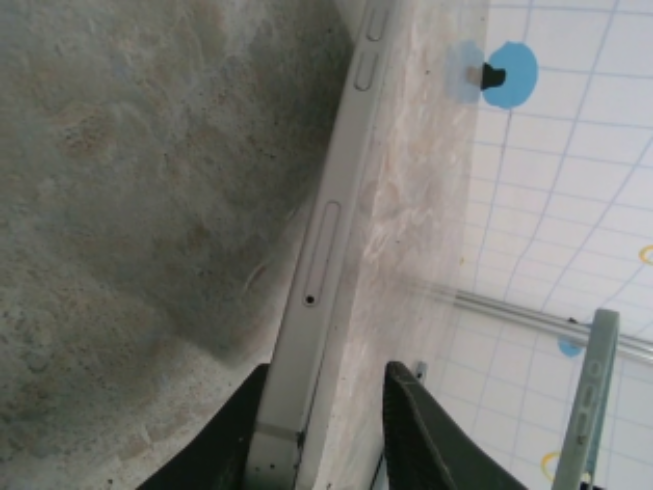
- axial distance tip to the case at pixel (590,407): 7 centimeters
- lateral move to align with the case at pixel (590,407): right 13 centimeters
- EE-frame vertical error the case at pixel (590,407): down 9 centimeters
